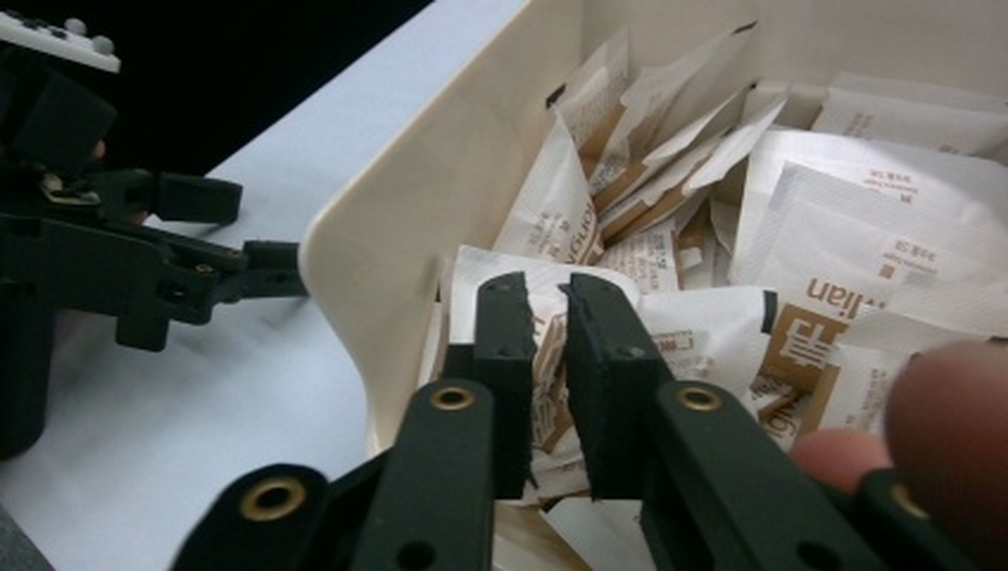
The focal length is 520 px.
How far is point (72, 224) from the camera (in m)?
0.165
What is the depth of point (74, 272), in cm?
16.9
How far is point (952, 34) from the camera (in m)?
0.125
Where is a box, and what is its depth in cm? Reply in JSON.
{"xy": [429, 198], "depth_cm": 10.2}
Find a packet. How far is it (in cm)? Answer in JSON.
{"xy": [947, 120], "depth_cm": 13.1}
